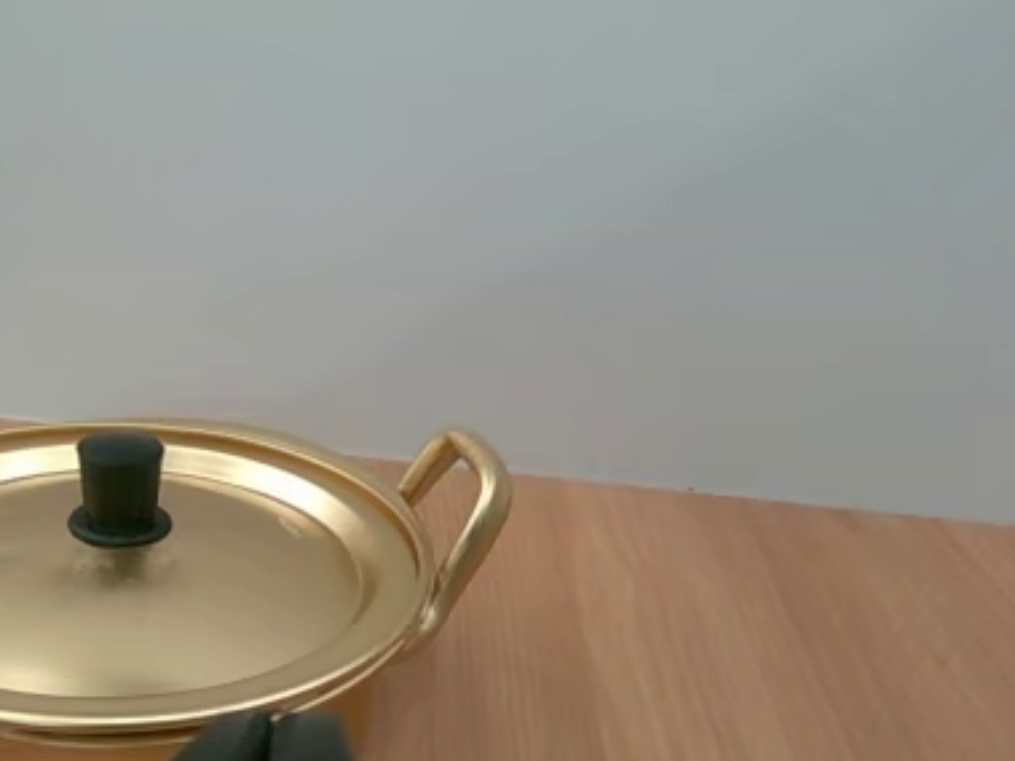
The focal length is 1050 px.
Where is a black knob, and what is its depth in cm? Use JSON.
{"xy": [119, 489], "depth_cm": 27.9}
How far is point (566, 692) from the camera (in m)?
0.361
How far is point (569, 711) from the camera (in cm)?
35.3
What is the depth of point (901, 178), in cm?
42.6
